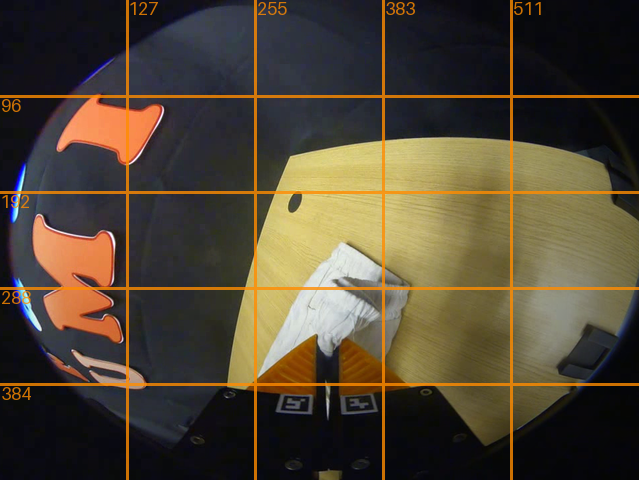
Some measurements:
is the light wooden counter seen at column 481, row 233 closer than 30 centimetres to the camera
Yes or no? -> Yes.
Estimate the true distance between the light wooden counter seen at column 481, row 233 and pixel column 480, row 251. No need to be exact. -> ~2 centimetres.
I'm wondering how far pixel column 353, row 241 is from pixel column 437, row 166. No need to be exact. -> ~18 centimetres.
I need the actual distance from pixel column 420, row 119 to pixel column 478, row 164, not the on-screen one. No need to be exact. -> ~44 centimetres.
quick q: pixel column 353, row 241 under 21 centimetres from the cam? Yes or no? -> No.
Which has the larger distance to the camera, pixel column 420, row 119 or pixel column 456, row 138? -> Pixel column 420, row 119.
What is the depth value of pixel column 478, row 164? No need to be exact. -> ~19 centimetres.
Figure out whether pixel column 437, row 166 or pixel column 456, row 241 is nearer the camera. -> Pixel column 456, row 241.
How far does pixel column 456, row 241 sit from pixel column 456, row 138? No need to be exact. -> ~17 centimetres.
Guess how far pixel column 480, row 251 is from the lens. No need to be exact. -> ~17 centimetres.
